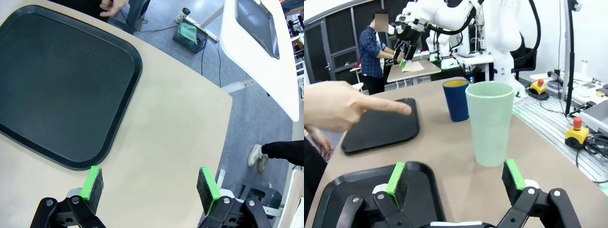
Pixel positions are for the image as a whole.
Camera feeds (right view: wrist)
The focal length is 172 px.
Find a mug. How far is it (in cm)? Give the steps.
Position in the image: (456, 100)
Opposite edges: (455, 79), (455, 121)
Size in pixels = 121 - 79 = 42 px
Physical size ~ 13.3 cm
Distance from the camera = focal length * physical size / size in pixels = 172 * 13.3 / 42 = 54.5 cm
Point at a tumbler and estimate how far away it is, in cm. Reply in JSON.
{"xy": [490, 124], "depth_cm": 29.2}
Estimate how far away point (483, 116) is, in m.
0.288
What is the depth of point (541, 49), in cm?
289.9
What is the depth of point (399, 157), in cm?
40.6
